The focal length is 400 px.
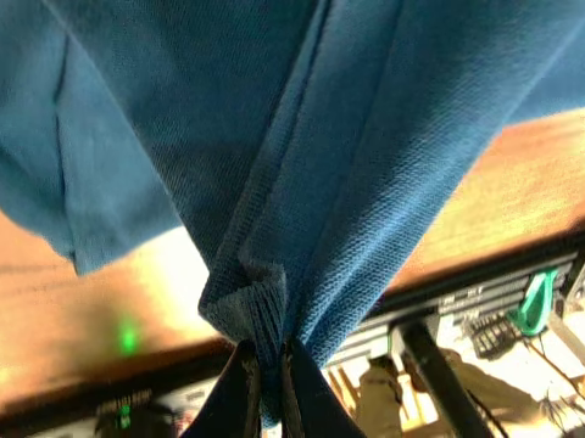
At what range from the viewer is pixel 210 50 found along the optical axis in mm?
172

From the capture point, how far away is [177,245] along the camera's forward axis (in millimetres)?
247

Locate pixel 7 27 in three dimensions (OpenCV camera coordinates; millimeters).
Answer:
(-113, -76, 149)

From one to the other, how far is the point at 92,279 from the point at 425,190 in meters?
0.208

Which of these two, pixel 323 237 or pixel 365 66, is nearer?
pixel 323 237

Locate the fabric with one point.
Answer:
(280, 245)

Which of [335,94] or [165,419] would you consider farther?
[165,419]

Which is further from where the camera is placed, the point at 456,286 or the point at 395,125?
the point at 456,286

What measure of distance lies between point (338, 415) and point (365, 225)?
0.276ft

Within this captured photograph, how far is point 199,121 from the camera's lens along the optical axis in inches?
6.81

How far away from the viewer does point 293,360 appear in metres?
0.079

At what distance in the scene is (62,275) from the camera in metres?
0.237

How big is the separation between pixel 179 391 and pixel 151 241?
14.7 centimetres

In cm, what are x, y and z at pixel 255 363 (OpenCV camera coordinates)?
(-0.8, 3.1, 8.4)

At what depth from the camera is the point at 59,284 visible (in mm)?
240

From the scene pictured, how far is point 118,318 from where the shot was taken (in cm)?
27.5

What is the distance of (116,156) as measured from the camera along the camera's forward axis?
190mm

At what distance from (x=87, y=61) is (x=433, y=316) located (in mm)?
322
